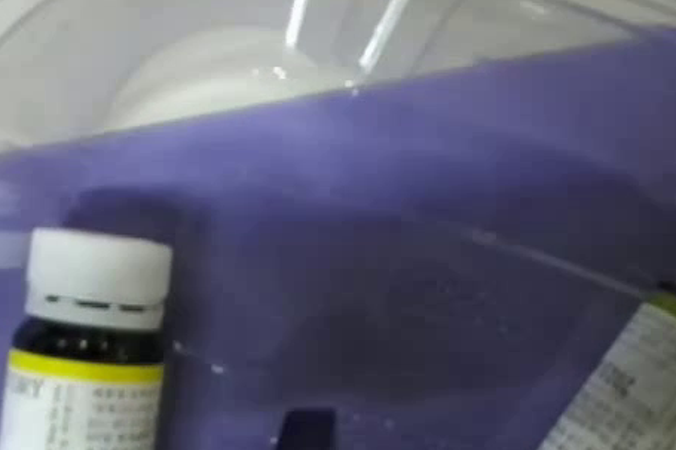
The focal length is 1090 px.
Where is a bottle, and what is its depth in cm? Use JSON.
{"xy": [85, 348], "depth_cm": 16.9}
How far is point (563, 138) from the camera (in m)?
0.20
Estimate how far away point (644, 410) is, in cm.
19.1
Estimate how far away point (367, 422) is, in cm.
20.0
